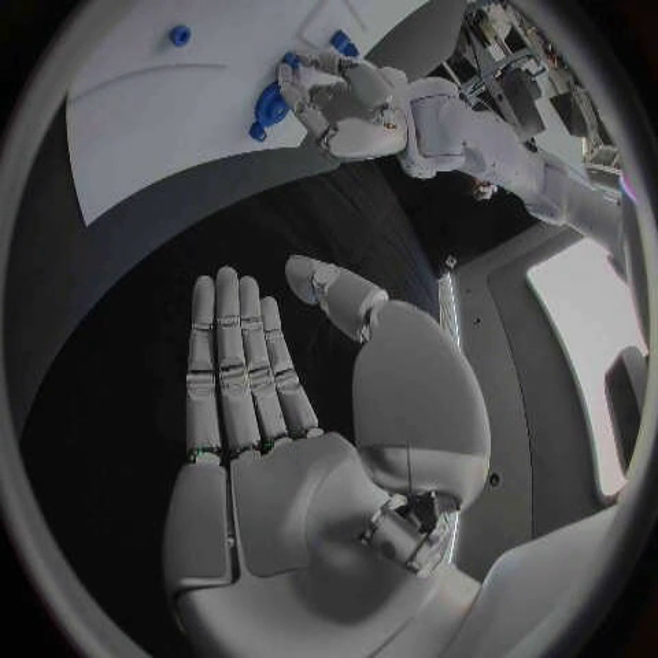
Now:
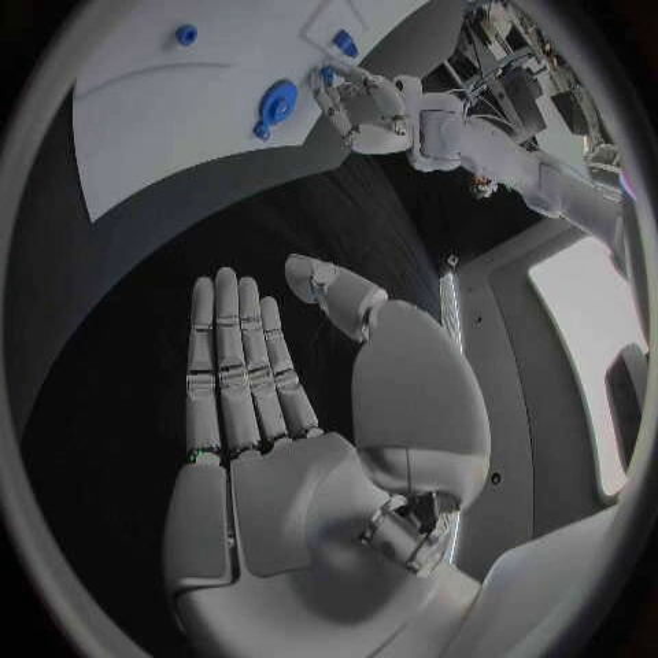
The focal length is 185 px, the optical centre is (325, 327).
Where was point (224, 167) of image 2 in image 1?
[223, 168]
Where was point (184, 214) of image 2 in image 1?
[183, 214]
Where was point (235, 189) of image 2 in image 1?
[233, 190]
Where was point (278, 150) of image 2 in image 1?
[276, 151]
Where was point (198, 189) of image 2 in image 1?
[197, 190]
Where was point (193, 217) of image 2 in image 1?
[193, 217]
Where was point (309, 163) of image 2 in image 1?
[307, 164]
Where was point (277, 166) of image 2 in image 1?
[276, 167]
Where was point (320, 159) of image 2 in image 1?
[318, 160]
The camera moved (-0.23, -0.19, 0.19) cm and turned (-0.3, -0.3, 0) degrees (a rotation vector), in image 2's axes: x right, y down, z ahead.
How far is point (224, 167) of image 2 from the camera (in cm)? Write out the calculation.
Same point in image 1: (223, 168)
Lens distortion: too large to triangulate
Depth ≈ 22.4 cm
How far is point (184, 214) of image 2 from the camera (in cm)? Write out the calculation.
Same point in image 1: (183, 214)
Lens distortion: too large to triangulate
Depth ≈ 22.2 cm
